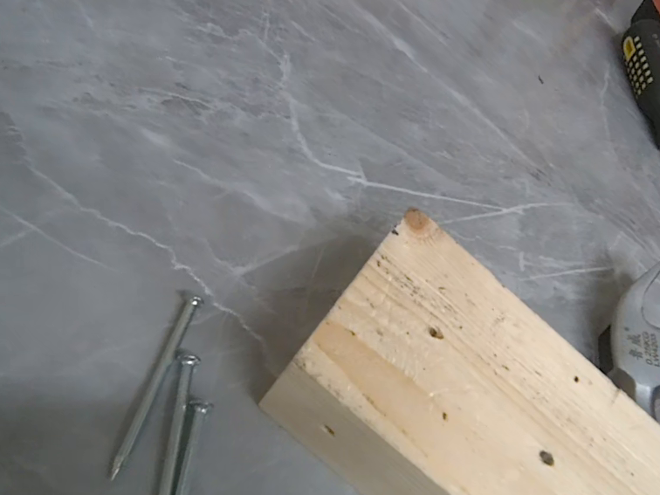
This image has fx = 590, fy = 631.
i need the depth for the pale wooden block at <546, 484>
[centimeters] ~17.4 centimeters.
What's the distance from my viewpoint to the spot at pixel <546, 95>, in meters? ~0.362 meters.
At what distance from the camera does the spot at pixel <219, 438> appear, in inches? ~7.3 inches.
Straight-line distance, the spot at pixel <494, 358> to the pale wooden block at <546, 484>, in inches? ~1.6 inches.
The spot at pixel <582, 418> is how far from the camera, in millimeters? ~192 millimeters.
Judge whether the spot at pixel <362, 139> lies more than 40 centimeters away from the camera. No.
